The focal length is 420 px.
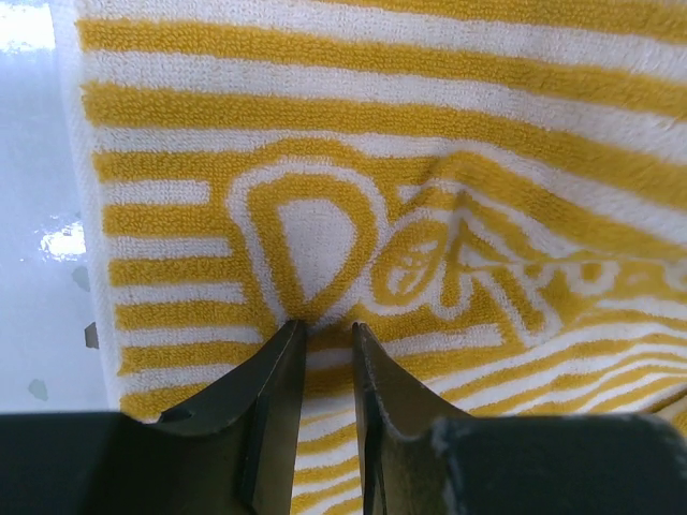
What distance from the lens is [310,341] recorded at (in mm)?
150

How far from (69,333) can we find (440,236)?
125 mm

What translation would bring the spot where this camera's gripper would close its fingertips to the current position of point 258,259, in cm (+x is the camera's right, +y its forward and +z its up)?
(-2.1, -1.6, 2.5)

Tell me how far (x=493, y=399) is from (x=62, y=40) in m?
0.203

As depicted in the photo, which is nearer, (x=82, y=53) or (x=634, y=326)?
(x=82, y=53)

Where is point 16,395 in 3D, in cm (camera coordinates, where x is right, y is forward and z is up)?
(-10.7, 13.2, -4.3)

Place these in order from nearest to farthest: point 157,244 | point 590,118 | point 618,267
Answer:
1. point 157,244
2. point 590,118
3. point 618,267

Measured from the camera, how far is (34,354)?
0.129 meters

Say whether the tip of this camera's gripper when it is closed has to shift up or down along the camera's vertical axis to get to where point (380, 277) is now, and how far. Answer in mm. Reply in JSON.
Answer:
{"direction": "up", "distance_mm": 19}

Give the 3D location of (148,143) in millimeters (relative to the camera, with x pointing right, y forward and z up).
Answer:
(-54, 110, 31)

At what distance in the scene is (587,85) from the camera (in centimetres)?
13.8

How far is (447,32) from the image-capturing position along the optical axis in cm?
11.9

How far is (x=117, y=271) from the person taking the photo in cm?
12.3

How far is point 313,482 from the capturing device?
18.3cm

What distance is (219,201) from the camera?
122 mm

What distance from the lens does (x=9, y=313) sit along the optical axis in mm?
122

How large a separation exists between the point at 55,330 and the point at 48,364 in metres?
0.013

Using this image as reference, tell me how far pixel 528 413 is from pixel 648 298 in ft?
0.257

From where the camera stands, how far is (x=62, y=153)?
110 millimetres

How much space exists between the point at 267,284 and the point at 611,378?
0.187 metres

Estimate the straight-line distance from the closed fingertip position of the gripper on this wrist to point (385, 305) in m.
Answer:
0.023

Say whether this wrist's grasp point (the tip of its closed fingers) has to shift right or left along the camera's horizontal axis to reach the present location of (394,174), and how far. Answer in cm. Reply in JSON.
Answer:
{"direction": "right", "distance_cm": 2.2}

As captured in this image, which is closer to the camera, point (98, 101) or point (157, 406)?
point (98, 101)

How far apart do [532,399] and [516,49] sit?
0.158 m

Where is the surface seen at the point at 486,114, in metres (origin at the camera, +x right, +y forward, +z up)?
(0.043, 0.132, 0.046)

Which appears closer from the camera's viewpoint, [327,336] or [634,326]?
[327,336]

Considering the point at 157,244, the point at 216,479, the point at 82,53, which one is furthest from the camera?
the point at 157,244
